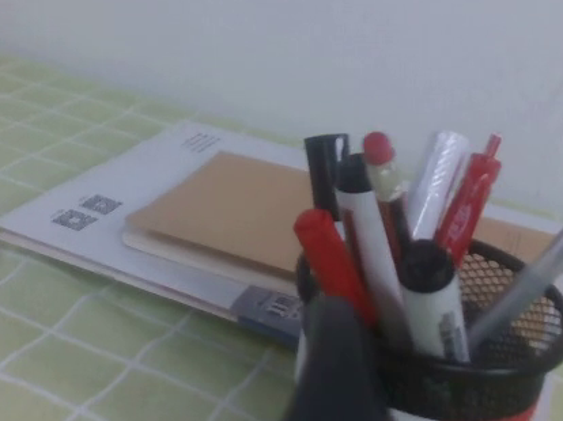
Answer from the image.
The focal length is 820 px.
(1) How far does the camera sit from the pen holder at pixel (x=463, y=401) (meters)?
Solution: 0.258 meters
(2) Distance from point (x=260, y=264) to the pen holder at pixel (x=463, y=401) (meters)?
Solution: 0.169 meters
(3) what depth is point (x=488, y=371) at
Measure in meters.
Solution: 0.257 meters
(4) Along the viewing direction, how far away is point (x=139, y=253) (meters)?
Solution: 0.428 meters
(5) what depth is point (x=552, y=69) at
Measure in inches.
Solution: 22.5 inches
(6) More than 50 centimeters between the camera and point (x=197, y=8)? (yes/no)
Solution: yes
